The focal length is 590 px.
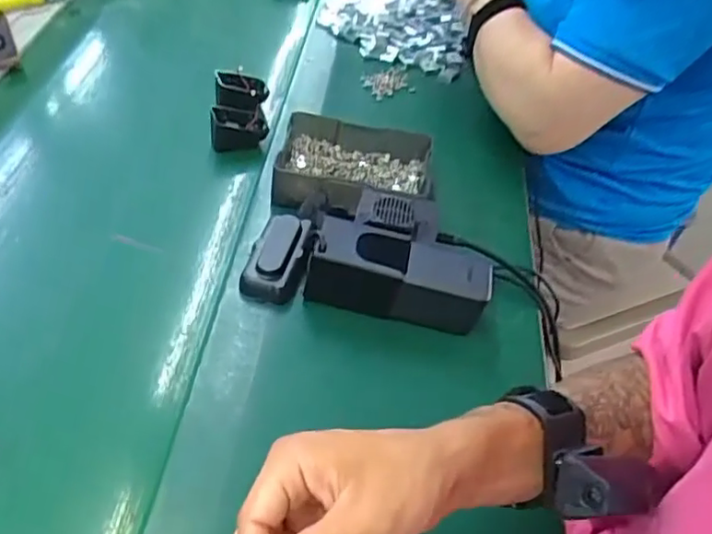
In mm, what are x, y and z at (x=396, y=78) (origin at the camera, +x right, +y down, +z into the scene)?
(42, -252, 899)

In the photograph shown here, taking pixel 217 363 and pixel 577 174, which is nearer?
pixel 217 363

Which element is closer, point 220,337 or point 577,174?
point 220,337

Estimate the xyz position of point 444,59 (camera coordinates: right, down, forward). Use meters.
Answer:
(0.110, -0.284, 0.941)

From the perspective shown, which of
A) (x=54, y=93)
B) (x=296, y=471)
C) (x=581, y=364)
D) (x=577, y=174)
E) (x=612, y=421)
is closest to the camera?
(x=296, y=471)

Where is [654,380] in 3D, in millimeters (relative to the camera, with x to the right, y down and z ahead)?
(174, 73, 395)

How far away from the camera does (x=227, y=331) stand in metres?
0.514

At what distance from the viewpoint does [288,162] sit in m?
0.686

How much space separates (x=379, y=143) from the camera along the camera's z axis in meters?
0.725

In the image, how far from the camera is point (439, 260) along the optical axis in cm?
56.1

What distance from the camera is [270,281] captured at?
0.547 meters

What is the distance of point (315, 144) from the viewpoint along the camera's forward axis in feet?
2.358

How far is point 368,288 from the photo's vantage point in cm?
54.1

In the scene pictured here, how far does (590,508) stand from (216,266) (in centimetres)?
40.3

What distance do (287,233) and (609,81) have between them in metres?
0.373

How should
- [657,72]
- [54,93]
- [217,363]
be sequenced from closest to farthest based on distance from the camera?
1. [217,363]
2. [657,72]
3. [54,93]

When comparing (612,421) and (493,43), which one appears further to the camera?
(493,43)

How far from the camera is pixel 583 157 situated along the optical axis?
827 mm

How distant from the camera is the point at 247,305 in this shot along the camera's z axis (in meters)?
0.543

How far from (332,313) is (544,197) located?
1.326 ft

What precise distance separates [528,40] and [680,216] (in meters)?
0.326

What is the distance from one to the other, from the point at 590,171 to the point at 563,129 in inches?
4.27

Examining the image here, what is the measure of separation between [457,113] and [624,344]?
425mm
